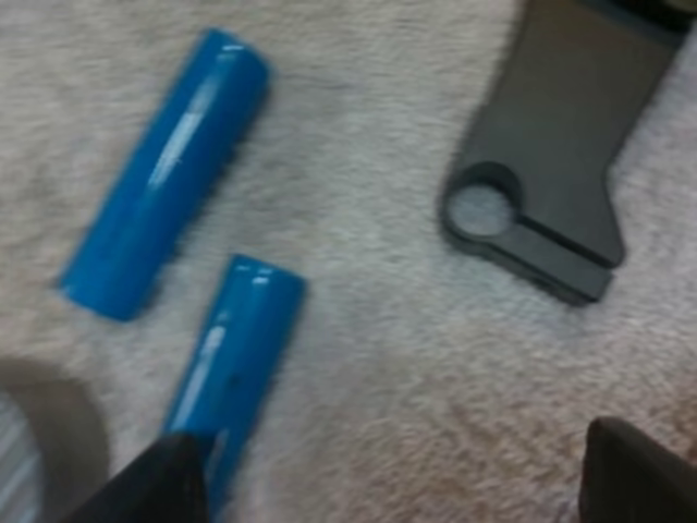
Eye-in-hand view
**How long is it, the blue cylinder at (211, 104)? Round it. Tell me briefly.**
My estimate is 0.06 m.

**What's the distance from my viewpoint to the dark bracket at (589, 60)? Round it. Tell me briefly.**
The dark bracket at (589, 60) sits about 0.13 m away.

